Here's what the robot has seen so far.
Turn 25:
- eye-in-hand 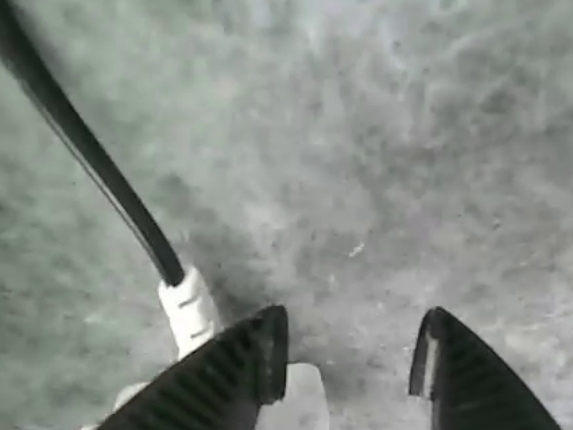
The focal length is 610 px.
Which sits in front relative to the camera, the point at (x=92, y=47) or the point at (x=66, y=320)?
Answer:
point at (x=92, y=47)
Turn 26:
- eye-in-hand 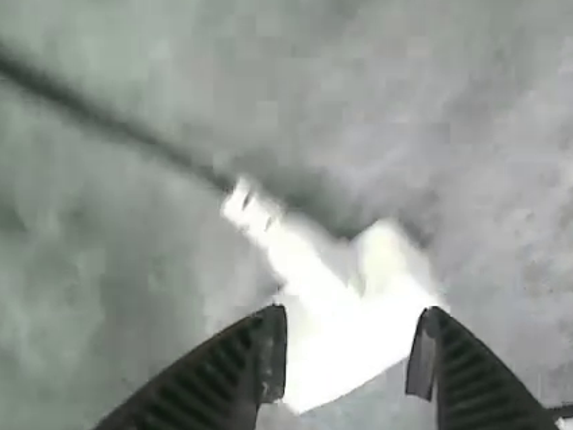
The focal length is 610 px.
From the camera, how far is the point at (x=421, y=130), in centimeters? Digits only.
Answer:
15
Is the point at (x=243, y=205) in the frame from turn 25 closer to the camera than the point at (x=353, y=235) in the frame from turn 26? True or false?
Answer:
True
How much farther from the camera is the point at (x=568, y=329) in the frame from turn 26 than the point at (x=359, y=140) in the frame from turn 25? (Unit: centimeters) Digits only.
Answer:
8
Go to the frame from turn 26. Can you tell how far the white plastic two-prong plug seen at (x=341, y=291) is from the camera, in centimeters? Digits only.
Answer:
15
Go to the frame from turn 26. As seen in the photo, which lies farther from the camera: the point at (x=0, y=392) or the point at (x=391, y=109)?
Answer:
point at (x=0, y=392)
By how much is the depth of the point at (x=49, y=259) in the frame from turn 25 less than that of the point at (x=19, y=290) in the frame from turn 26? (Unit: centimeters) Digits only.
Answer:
3
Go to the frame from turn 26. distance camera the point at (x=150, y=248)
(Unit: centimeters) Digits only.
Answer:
16
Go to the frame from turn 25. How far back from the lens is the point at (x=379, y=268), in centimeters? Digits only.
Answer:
13
